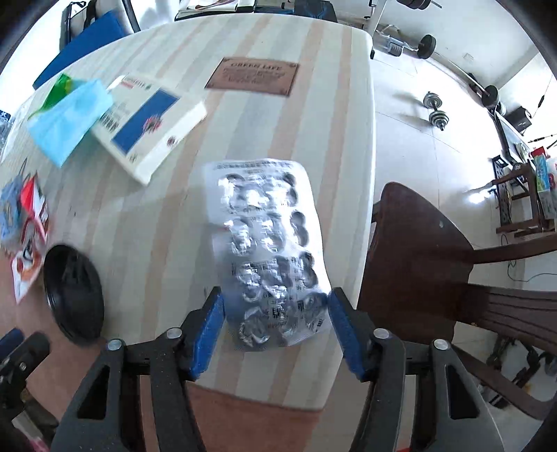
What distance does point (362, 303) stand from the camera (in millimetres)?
431

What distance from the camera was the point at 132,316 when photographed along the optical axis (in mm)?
133

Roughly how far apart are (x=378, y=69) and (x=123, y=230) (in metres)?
1.625

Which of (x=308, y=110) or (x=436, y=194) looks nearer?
(x=308, y=110)

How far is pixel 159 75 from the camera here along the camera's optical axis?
0.159 meters

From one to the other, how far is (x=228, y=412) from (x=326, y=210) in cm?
17.7

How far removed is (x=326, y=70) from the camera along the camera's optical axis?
0.526 ft

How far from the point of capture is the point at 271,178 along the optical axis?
12.4 centimetres

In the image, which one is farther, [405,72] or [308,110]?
[405,72]

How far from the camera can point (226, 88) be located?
15.5 centimetres

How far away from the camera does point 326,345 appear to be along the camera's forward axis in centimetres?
13.6

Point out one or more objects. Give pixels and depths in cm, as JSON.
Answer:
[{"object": "wooden chair", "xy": [428, 250], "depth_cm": 45.2}, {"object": "striped bench", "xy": [265, 115], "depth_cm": 15.2}]

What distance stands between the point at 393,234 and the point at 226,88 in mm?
455

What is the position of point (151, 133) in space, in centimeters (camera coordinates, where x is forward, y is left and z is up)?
(12.6, 9.1, 7.5)

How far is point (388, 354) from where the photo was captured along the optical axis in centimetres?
6.2

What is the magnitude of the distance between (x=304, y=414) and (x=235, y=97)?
26.9 centimetres

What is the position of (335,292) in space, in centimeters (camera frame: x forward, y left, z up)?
(10.8, -3.2, -3.0)

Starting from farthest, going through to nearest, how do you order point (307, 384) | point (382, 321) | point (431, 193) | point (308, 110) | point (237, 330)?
point (431, 193), point (382, 321), point (308, 110), point (307, 384), point (237, 330)
